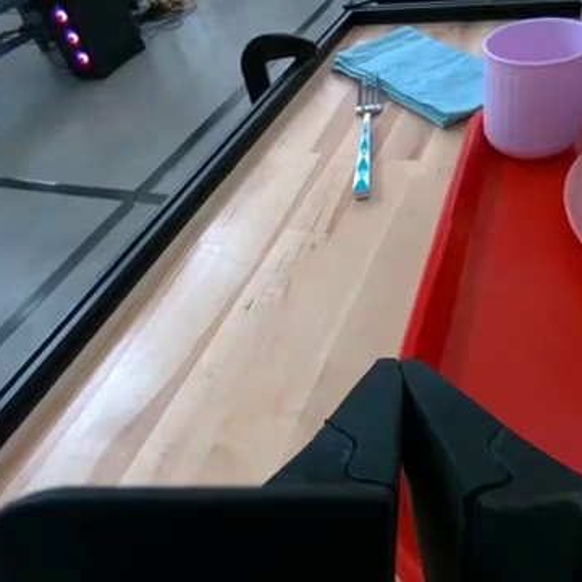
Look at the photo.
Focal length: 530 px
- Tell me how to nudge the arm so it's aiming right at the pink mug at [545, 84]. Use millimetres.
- Right: 134mm; up: 71mm.
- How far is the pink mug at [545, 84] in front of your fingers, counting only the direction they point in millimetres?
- About 334mm.
